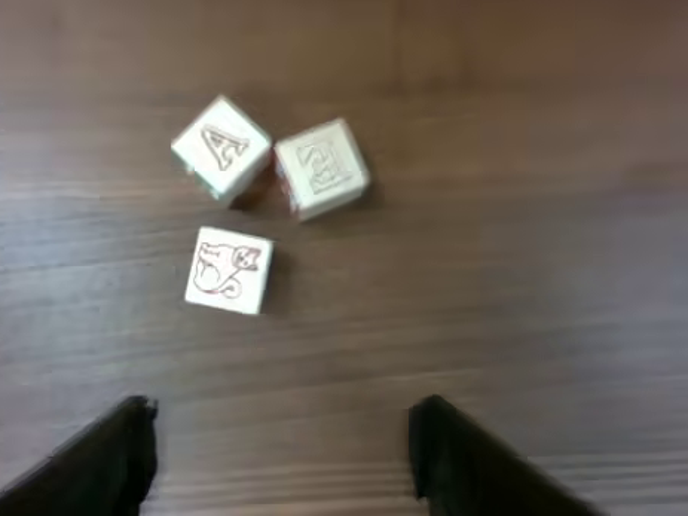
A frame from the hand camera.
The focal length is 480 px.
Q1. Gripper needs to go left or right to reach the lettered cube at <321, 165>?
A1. right

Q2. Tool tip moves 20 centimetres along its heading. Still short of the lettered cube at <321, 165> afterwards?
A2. nope

